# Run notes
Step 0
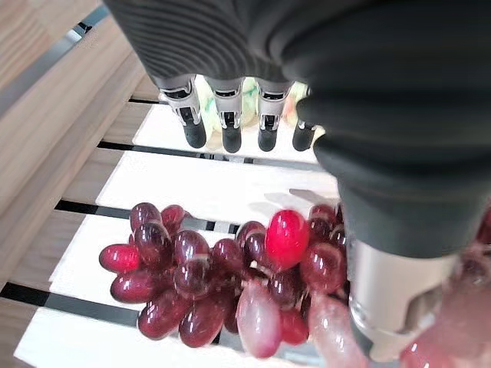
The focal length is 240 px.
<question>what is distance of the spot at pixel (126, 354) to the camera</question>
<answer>15.4cm</answer>
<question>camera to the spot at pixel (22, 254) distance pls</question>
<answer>19.4cm</answer>
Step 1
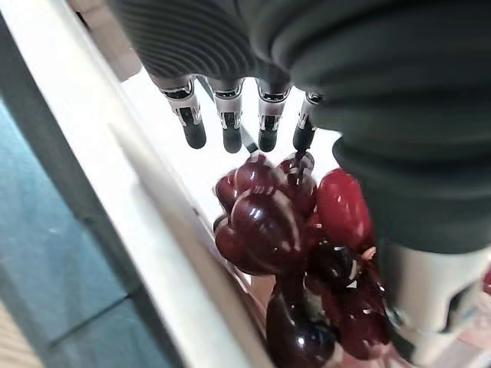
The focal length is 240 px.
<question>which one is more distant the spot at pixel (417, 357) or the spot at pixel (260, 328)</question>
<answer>The spot at pixel (260, 328)</answer>
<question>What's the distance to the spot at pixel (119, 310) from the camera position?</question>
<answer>7.9cm</answer>
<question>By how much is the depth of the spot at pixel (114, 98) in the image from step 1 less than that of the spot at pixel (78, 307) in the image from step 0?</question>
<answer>7.3cm</answer>
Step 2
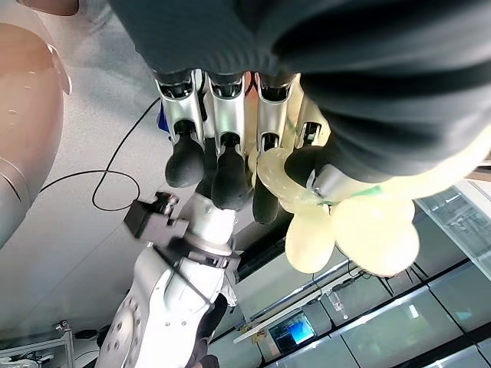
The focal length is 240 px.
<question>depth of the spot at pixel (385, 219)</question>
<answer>8.3cm</answer>
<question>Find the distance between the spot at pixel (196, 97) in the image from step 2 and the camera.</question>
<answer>11.7cm</answer>
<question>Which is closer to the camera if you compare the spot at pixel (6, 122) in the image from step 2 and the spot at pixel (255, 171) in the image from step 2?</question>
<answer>The spot at pixel (255, 171) in the image from step 2</answer>
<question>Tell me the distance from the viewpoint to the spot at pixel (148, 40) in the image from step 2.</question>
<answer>6.4cm</answer>
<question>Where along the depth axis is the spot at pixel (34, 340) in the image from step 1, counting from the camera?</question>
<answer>6.4cm</answer>
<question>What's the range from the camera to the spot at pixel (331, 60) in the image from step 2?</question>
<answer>4.9cm</answer>
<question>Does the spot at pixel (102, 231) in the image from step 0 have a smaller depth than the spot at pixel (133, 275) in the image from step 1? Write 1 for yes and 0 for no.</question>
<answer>0</answer>
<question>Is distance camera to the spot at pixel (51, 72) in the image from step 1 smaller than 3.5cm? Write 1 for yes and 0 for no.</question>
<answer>0</answer>
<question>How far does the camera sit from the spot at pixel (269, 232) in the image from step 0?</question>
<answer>13.2cm</answer>
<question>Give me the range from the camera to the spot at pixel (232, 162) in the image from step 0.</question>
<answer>23.9cm</answer>
